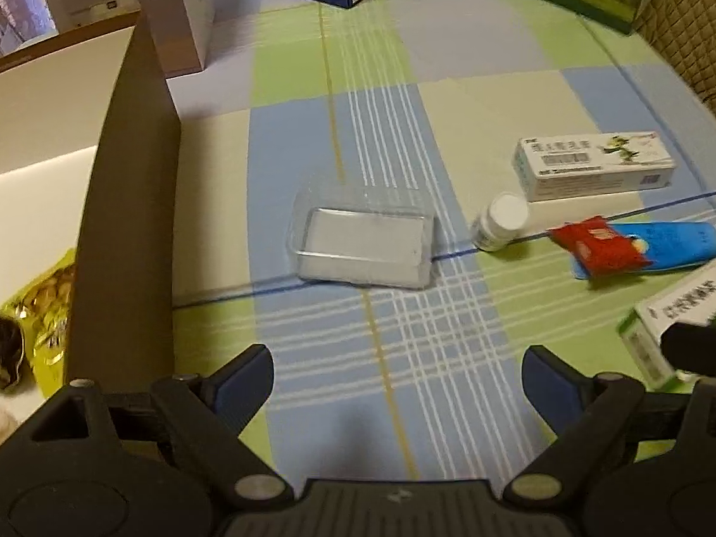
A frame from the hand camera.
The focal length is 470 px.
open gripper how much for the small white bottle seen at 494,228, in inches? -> 1 in
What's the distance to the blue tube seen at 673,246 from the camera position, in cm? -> 30 cm
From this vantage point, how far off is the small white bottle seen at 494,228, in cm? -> 27 cm
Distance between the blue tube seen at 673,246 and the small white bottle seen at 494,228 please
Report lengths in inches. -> 6 in
